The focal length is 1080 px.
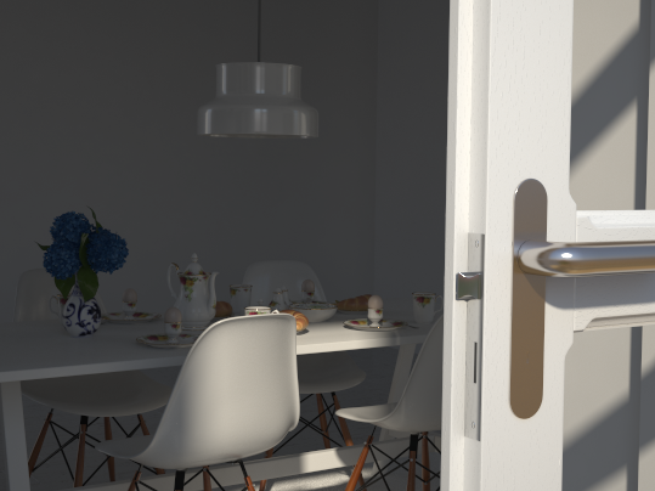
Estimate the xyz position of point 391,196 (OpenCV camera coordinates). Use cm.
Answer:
(42, -32, 705)

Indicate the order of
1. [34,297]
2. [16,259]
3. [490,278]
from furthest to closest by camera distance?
[16,259] → [34,297] → [490,278]

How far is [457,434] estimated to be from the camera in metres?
0.98

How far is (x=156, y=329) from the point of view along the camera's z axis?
10.6 ft

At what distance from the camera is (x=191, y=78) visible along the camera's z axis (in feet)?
21.1

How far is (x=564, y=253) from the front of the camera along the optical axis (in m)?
0.93

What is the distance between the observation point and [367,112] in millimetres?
7125

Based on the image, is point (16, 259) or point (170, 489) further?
point (16, 259)

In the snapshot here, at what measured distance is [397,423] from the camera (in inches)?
118

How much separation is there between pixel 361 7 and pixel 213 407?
490 centimetres

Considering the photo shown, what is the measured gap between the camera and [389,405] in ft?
11.1

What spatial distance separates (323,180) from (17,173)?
198cm

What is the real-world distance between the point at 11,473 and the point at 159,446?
45 cm

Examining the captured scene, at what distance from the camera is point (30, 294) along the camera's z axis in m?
3.59

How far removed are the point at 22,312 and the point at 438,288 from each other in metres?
3.54

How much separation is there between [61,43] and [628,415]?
4.94 m

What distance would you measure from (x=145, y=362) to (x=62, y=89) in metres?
3.62

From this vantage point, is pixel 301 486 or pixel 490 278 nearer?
pixel 490 278

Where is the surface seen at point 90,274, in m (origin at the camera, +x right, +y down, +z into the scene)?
(-0.67, 0.08, 3.04)

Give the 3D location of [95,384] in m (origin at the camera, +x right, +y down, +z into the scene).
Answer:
(-0.78, 0.47, 3.64)

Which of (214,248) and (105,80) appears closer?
(105,80)

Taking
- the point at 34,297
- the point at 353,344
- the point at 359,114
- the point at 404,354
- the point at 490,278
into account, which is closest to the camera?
the point at 490,278

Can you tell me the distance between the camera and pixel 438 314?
3686mm
